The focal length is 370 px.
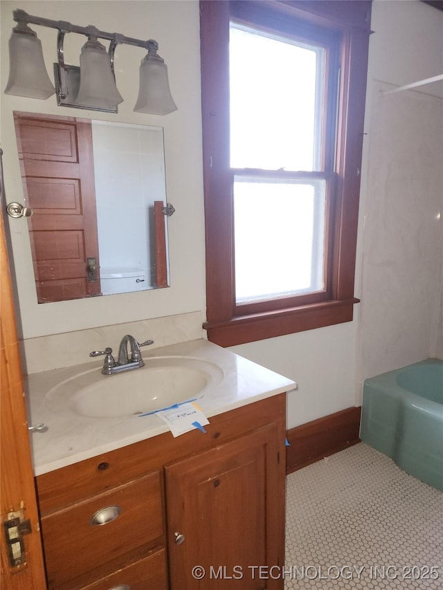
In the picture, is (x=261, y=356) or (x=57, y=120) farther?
(x=261, y=356)

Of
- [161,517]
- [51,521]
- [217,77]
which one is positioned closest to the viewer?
[51,521]

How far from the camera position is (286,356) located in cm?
182

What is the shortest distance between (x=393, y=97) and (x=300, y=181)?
72 centimetres

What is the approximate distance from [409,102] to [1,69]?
195 cm

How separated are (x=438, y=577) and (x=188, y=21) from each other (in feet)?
7.23

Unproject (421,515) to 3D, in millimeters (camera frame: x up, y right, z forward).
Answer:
(-975, 881, 1640)

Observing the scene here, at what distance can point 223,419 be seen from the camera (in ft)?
3.30

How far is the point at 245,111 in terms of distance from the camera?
1.58m

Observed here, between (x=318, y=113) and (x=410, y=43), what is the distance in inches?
27.3

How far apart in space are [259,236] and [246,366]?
727 millimetres

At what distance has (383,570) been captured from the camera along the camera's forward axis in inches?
54.9

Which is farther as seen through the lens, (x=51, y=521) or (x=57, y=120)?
(x=57, y=120)

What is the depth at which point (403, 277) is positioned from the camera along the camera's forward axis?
2.22 m

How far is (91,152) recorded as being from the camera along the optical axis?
1.20 m

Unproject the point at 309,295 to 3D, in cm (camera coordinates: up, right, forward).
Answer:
(0, 45, 188)

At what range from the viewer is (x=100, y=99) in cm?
111

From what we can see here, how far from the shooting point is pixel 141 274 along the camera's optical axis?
1.35 meters

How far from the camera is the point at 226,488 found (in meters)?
1.05

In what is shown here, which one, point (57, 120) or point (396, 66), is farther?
point (396, 66)

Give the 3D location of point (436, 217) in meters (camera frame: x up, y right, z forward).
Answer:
(0.48, 1.34, 2.31)

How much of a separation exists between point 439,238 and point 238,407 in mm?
2007

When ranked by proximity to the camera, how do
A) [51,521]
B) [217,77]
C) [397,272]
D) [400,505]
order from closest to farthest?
[51,521] → [217,77] → [400,505] → [397,272]
